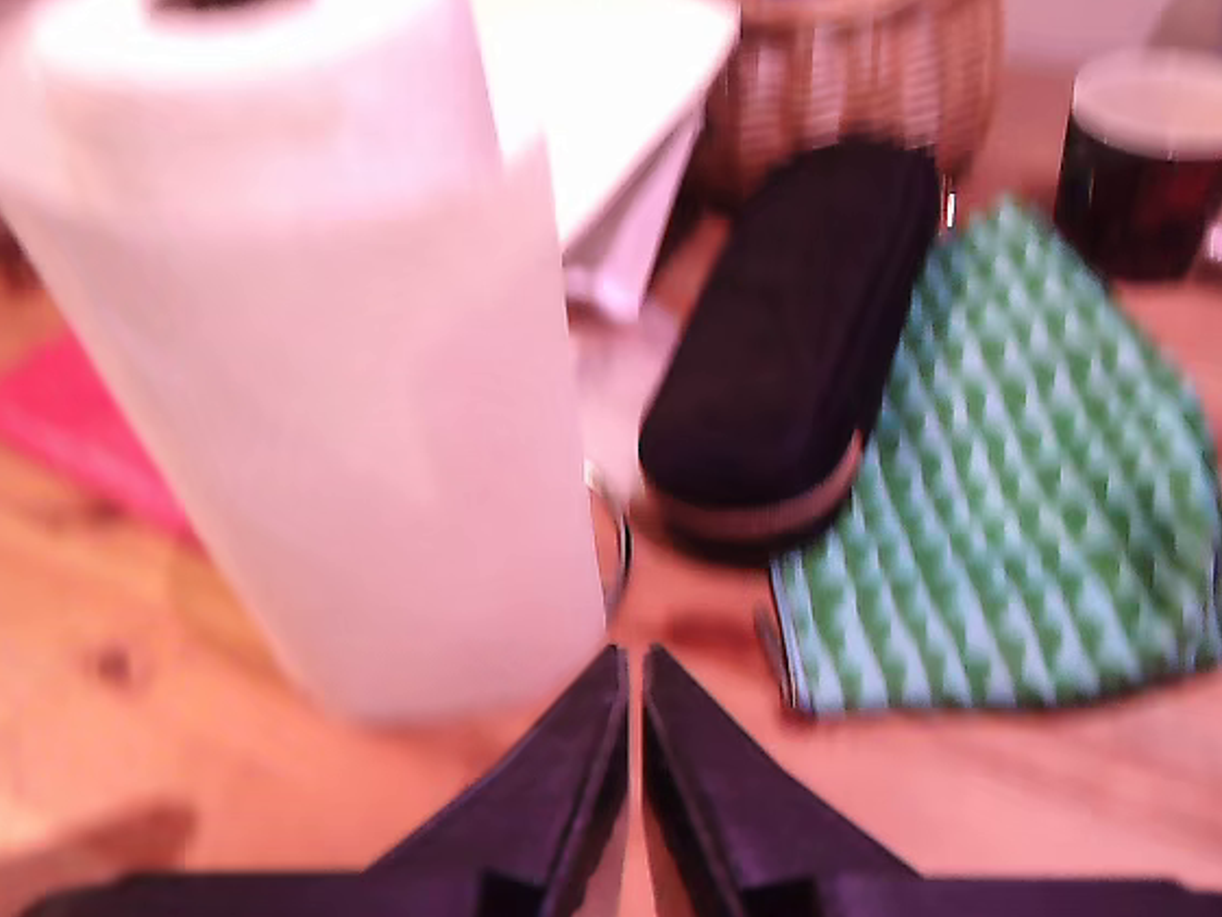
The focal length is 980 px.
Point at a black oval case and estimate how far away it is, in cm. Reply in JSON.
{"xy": [789, 356], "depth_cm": 36.0}
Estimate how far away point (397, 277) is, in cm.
19.5
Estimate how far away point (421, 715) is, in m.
0.332
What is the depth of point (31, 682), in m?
0.357
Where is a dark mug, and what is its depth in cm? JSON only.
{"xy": [1168, 160], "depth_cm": 41.4}
